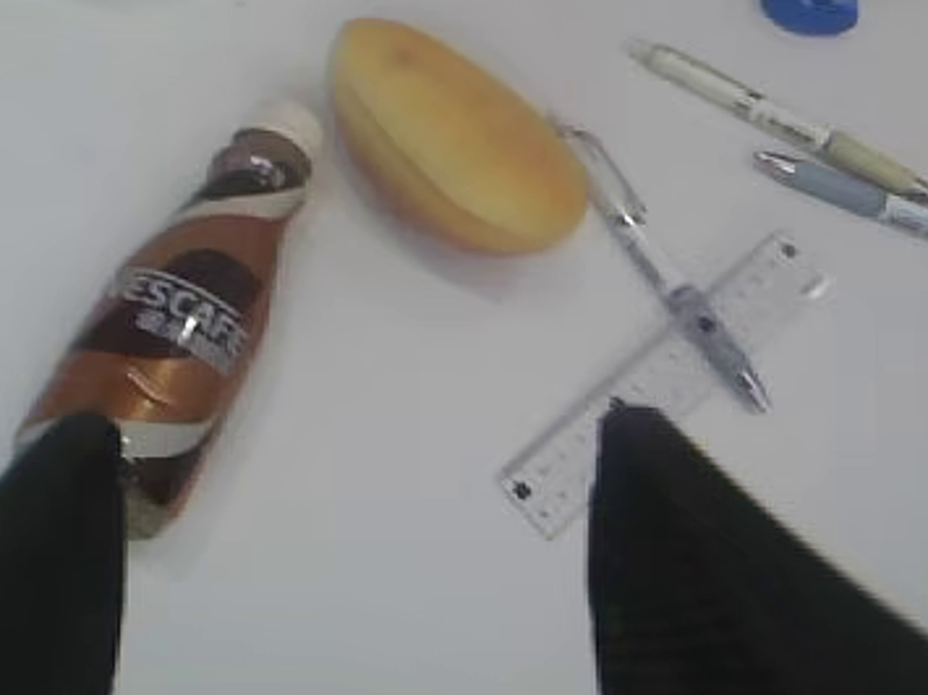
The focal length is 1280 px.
- Say how far the tool tip is from the bread.
[1] 6.5 inches [2] 13.6 inches [3] 28.5 inches [4] 59.5 inches
- [2] 13.6 inches
- How far does the TCP still need to travel forward to reach the level of the bottle?
[1] 4.7 inches [2] 9.9 inches [3] 2.2 inches
- [2] 9.9 inches
- Whether the bottle is to the gripper's right.
[1] No [2] Yes
- [1] No
